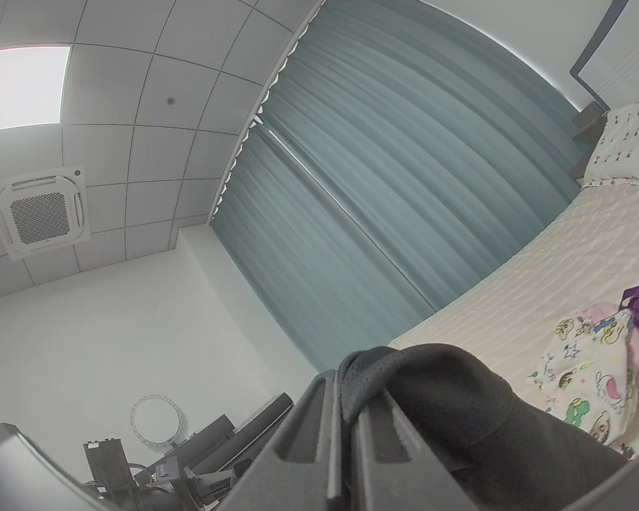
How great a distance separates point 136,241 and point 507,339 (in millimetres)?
3421

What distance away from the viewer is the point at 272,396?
96.59 inches

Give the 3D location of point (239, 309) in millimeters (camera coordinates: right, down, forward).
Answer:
(-942, 623, 2663)

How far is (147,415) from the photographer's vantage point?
1.702 metres

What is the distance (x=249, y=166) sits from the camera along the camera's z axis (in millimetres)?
2488

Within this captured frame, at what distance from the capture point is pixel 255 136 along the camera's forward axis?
7.679 feet

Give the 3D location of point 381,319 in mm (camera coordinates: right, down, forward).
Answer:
(538, 561, 1972)

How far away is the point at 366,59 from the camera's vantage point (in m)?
1.479

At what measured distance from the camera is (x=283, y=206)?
231.9 cm

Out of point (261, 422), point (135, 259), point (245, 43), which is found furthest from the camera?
point (135, 259)

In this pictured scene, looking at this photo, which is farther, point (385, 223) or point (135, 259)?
point (135, 259)

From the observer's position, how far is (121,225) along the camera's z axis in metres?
2.154

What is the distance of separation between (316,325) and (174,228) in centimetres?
218.9

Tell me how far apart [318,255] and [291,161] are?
3.013 ft

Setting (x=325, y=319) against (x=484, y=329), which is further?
(x=325, y=319)

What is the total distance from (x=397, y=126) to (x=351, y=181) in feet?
1.820

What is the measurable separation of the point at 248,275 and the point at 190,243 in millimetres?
876

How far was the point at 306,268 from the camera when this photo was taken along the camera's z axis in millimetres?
2337

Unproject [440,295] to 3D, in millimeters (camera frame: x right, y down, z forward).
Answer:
(905, 308, 1617)

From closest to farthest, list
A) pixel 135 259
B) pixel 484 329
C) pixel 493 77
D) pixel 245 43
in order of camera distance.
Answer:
pixel 484 329
pixel 493 77
pixel 245 43
pixel 135 259

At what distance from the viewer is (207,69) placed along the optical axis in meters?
1.555

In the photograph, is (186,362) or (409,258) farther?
(186,362)

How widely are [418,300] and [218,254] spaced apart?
2.478 meters
